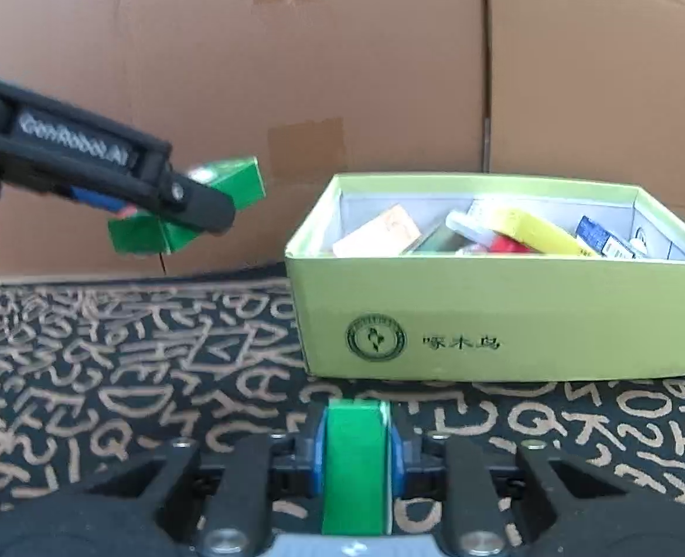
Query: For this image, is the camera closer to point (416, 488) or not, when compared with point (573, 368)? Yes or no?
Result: Yes
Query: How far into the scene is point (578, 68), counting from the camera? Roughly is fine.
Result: 348 mm
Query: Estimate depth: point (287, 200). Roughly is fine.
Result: 442 mm
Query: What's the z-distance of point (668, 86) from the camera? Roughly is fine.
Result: 334 mm
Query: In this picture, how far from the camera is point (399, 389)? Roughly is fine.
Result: 267 mm
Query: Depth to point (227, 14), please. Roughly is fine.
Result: 358 mm
